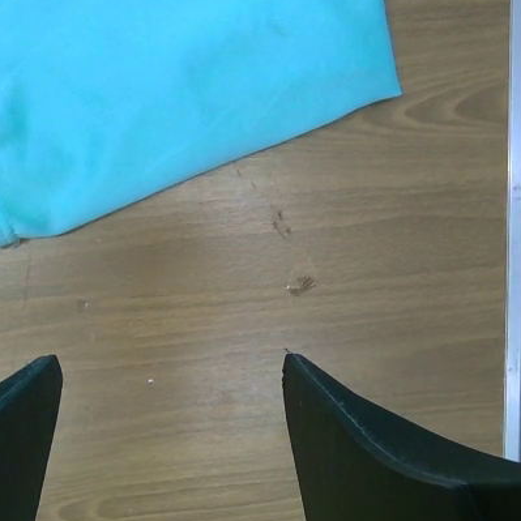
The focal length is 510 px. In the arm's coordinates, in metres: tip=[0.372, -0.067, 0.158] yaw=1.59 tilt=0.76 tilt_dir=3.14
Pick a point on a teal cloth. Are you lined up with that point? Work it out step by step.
Teal cloth: pixel (37, 106)
Where the gripper would land if lowered vertically: (175, 305)
Offset right in the picture ~ -0.068 m
Offset up in the picture ~ 0.105 m
Picture right, in the arm's axes = (cos(yaw), sin(yaw)) = (cos(1.59), sin(1.59)) = (-0.019, 1.000)
Picture up, in the arm's axes = (-sin(yaw), cos(yaw)) = (-1.000, -0.019)
Move = offset right * picture right + offset up * picture up = -0.068 * (-0.019, 1.000) + 0.105 * (-1.000, -0.019) = (-0.104, -0.070) m
New position = tip + move = (0.372, -0.067) + (-0.104, -0.070) = (0.268, -0.137) m
Length of the move = sqrt((-0.104)**2 + (-0.070)**2) = 0.125 m
Lined up (within 0.02 m)? 0.125 >= 0.02, so no
